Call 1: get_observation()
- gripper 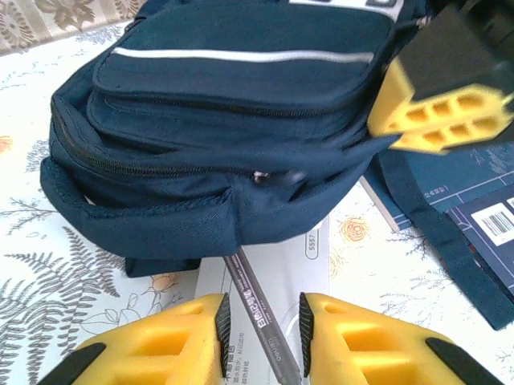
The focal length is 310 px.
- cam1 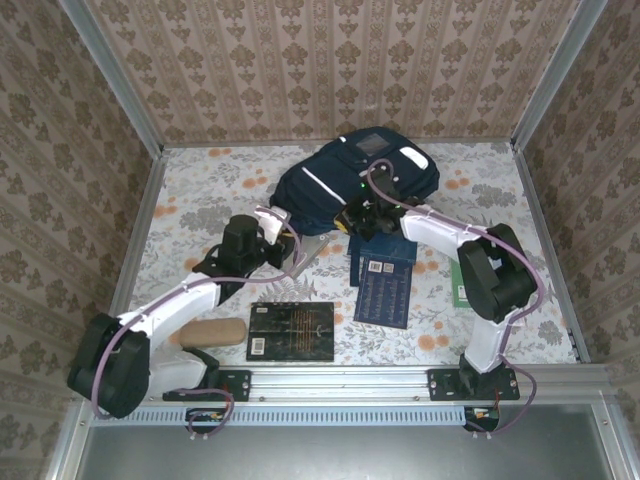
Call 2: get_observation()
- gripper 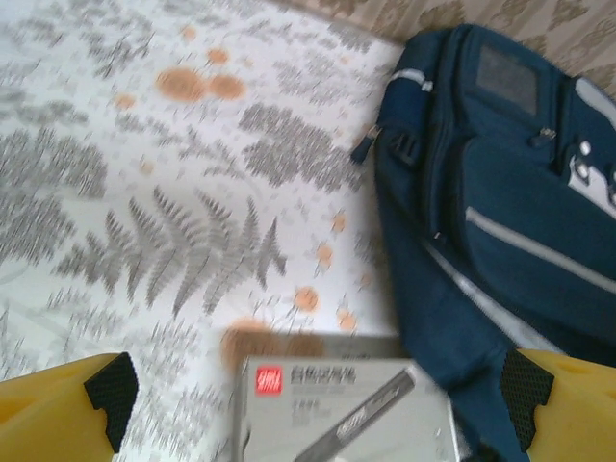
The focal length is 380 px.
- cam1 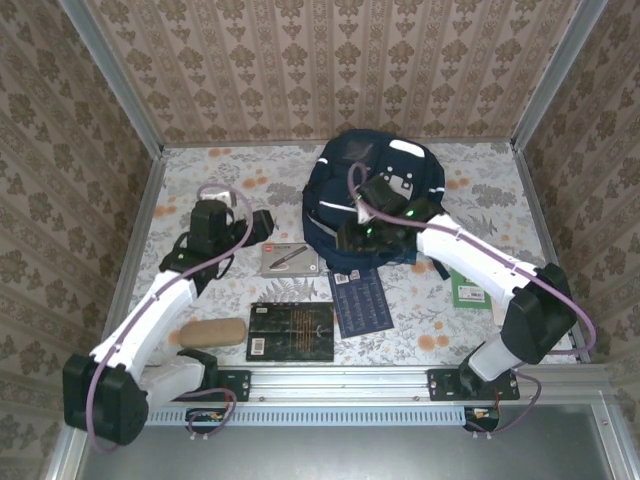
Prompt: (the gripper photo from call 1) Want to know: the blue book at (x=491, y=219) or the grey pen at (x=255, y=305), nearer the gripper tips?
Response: the grey pen

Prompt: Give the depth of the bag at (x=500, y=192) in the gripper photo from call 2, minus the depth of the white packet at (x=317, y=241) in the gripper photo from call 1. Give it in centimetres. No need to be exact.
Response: 7 cm

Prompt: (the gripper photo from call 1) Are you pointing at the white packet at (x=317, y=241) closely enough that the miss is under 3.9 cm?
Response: nope

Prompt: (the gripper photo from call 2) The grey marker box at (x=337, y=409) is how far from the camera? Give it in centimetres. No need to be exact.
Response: ~23 cm

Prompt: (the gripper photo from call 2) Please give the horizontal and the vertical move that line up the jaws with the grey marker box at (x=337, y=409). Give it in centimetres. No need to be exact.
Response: right 1 cm / down 13 cm

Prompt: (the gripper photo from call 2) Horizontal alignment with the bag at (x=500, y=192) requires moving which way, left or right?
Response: right

